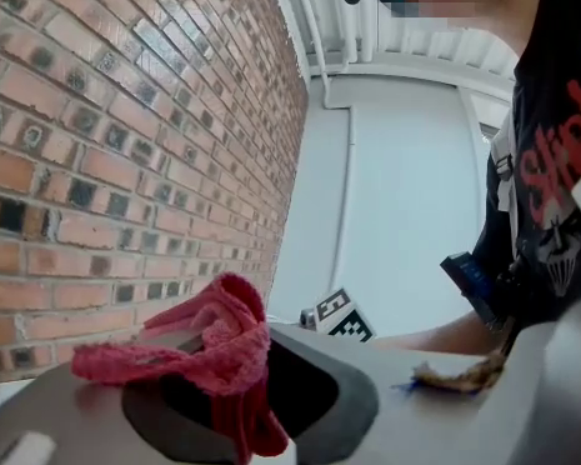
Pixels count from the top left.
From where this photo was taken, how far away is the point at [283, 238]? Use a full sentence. The camera is separated from the point at [283, 238] by 131.3 cm.
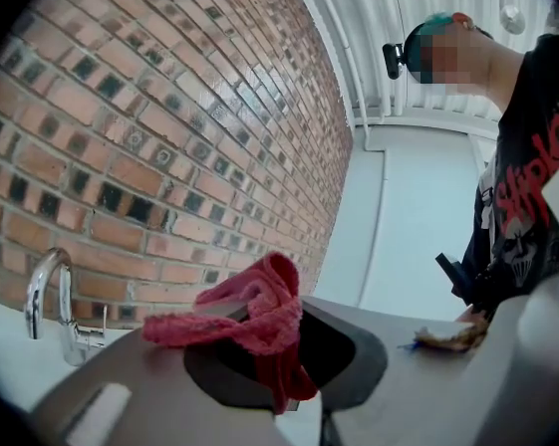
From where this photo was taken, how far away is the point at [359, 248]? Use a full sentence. The camera is separated from the point at [359, 248] by 113.7 cm.
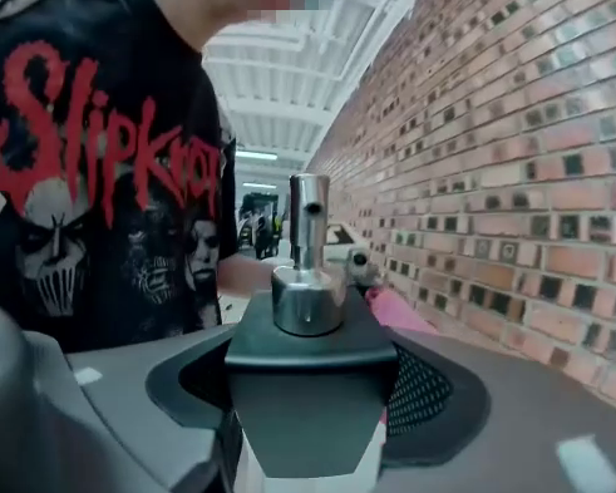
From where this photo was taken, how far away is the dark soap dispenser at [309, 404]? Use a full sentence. The camera is separated from the dark soap dispenser at [309, 404] by 7.7 cm.
